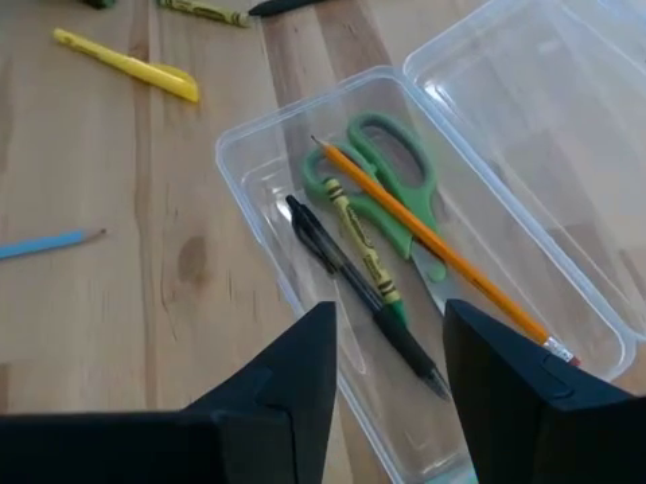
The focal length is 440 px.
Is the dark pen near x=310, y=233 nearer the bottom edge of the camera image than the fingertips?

No.

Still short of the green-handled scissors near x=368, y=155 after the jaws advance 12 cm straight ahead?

yes

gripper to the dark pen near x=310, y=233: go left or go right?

Pretty sure it's left.

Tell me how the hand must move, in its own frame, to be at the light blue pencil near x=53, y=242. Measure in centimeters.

Shift 18.6 cm to the left, 3.3 cm down and 14.7 cm forward.

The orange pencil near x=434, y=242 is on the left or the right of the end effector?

I'd say right.

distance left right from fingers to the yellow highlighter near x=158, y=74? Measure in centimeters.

Best guess: 14.5 cm to the left.

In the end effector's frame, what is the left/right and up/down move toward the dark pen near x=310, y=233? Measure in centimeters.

Aligning the claw with the dark pen near x=310, y=233 in the end effector's frame takes 3.2 cm to the left and 2.7 cm down.

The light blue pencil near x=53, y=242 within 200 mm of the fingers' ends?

no

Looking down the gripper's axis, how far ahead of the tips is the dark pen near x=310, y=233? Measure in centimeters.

Estimated 14.5 cm.

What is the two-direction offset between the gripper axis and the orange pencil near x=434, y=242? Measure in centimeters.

In the gripper's frame, pointing the fingers straight at the orange pencil near x=434, y=242 calls for a shift of 3.8 cm to the right and 2.8 cm down.

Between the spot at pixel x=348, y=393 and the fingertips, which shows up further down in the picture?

The spot at pixel x=348, y=393 is further down in the picture.

